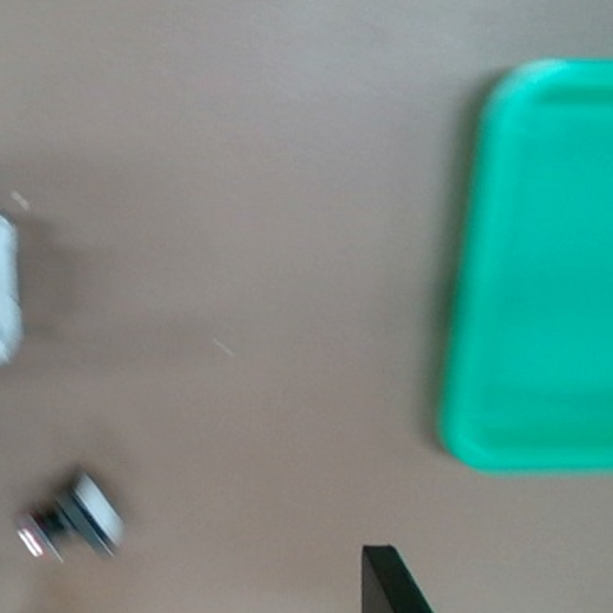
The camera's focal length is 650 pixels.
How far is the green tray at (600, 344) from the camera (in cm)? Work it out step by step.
True size: about 26.8 cm
Edges: (594, 61), (594, 469)
Size in the image = 469 - 61 = 408 px
Distance from the camera = focal length * true size / size in the image = 650 * 26.8 / 408 = 42.7 cm
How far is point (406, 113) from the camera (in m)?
0.393
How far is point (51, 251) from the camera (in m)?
0.409
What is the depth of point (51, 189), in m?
0.397
